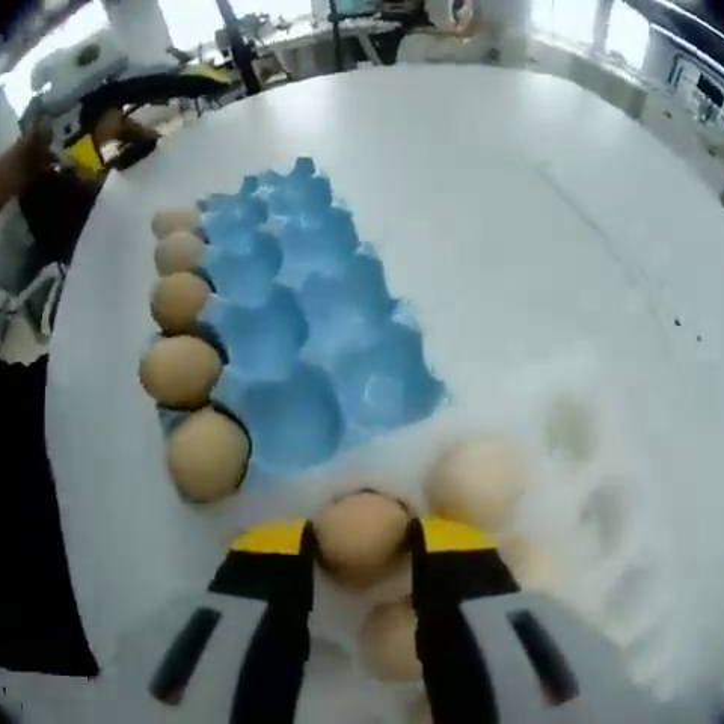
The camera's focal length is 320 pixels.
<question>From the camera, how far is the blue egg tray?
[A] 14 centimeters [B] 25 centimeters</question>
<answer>A</answer>
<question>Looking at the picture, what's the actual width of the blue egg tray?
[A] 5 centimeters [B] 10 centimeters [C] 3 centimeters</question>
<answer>B</answer>
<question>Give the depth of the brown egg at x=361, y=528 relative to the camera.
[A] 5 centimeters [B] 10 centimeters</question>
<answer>B</answer>
